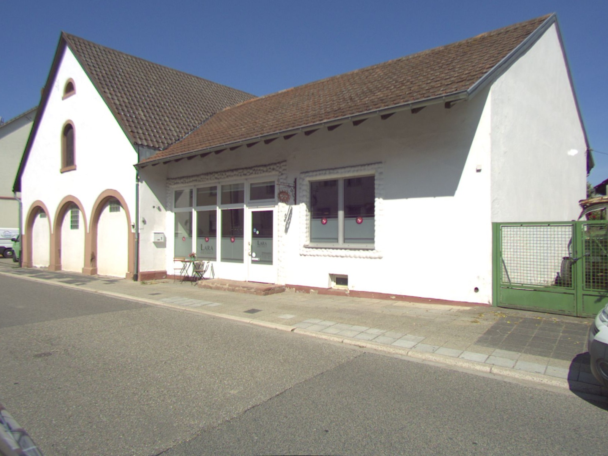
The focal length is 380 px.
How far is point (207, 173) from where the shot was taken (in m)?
12.3

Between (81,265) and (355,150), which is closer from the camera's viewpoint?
(355,150)

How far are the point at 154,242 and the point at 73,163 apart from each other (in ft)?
20.3

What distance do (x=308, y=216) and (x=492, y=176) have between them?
14.6 feet

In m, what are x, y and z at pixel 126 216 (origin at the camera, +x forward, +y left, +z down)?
(13.30, 6.26, -0.38)

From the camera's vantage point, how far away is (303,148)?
10.00m

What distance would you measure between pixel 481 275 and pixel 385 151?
3255 millimetres

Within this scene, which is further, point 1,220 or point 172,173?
point 1,220

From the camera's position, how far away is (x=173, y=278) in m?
13.2

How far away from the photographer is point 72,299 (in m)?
9.37

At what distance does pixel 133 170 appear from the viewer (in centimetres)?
1308

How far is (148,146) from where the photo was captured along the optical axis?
1305 cm

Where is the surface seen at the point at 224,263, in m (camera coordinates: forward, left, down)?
(11.76, 2.47, 1.06)

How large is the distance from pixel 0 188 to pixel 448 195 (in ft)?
114

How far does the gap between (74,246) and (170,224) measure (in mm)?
6087

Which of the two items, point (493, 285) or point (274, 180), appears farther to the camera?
point (274, 180)

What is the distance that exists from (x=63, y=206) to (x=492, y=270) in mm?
17089

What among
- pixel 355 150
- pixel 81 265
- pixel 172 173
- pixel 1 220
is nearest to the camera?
pixel 355 150

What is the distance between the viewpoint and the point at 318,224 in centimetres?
987

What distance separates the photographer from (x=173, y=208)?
13345 millimetres

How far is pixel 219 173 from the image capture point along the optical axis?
11818 mm

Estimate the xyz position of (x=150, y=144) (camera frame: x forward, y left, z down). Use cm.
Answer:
(1326, 538, -283)

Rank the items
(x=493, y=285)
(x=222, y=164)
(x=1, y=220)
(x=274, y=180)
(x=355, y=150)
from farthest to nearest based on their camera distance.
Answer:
(x=1, y=220) → (x=222, y=164) → (x=274, y=180) → (x=355, y=150) → (x=493, y=285)
